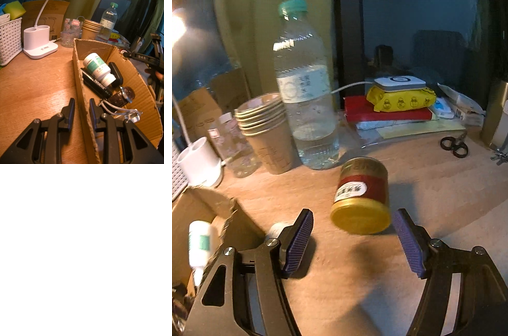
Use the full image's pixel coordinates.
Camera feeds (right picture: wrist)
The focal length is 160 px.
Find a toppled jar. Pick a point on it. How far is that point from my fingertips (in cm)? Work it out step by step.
Where the fingertips would meet: pixel (354, 212), depth: about 12.9 cm
Toppled jar: pixel (361, 196), depth: about 12.6 cm
Forward = object depth - fingertip depth = 12.6 - 12.9 = -0.3 cm
Right of the fingertips: about 0.5 cm
Down from the fingertips: about -1.4 cm
Straight-line distance = sqrt(forward^2 + right^2 + down^2) = sqrt((-0.3)^2 + 0.5^2 + (-1.4)^2) = 1.5 cm
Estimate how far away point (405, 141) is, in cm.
27.2
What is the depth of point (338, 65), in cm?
33.5
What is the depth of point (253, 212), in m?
0.180
